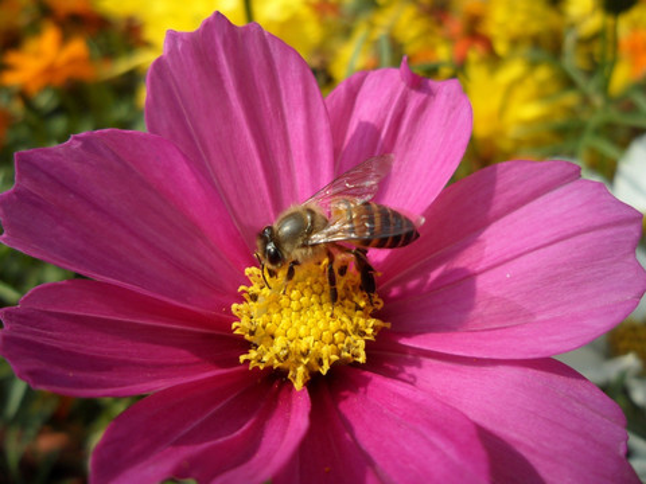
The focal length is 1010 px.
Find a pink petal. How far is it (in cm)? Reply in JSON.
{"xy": [242, 118], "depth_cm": 7.9}
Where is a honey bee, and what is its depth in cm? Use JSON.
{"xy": [338, 226], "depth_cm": 7.8}
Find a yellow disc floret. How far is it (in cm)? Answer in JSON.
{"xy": [306, 321], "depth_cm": 7.7}
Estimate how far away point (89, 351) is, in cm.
6.9
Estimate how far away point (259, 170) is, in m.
0.08
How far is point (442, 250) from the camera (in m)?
0.08
